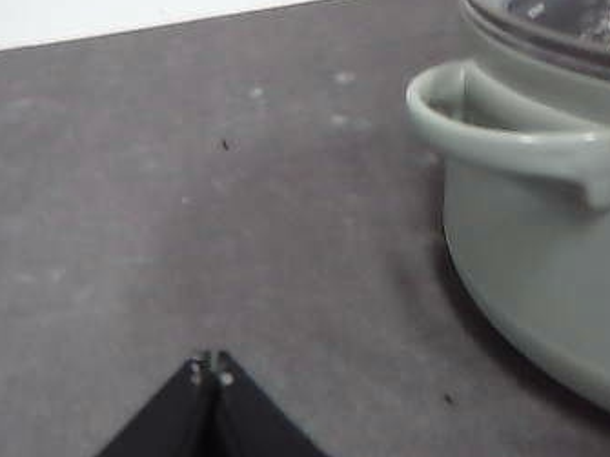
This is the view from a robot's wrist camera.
[request] What's the distance to the point at 334,66 from the camera position in millimetres? Leave out the unit.
[reply] 631
[request] Need the farther of the point at 252,161 and the point at 162,397 from the camera.
[reply] point at 252,161
[request] Guess how far the point at 232,286 is from the lens. Measure in millimetres. Leave out the unit.
[reply] 403
[request] Which one is closer up, the point at 609,170 or the point at 465,348?
[reply] point at 609,170
[request] What depth does the camera see the point at 137,30 at in millimetres? Leave out the unit.
[reply] 768
[request] Give an estimate of the distance between the point at 162,397 and the point at 609,170. Measure in millimetres. Leave out the unit.
[reply] 170
